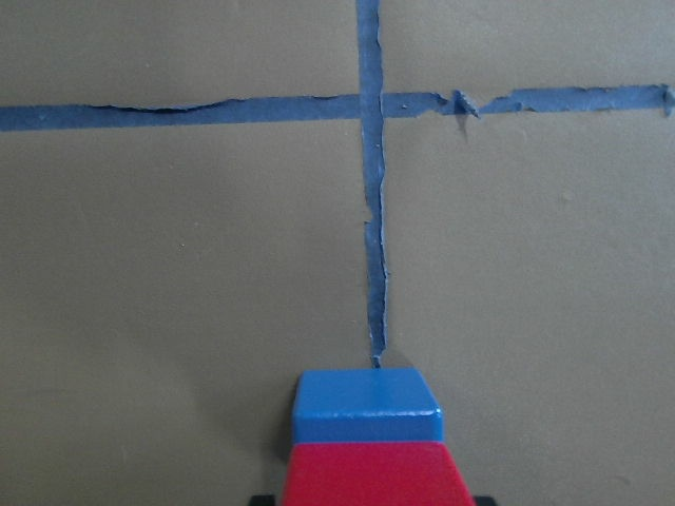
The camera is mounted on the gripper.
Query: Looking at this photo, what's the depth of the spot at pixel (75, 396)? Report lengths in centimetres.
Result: 20.8cm
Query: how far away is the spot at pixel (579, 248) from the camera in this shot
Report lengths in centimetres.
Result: 20.7cm
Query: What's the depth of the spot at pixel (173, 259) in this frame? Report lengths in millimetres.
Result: 205mm
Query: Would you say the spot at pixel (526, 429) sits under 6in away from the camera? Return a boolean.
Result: False
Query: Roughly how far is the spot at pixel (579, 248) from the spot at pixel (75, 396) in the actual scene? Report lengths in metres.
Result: 0.223m
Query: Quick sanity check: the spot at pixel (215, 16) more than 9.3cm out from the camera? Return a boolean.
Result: True
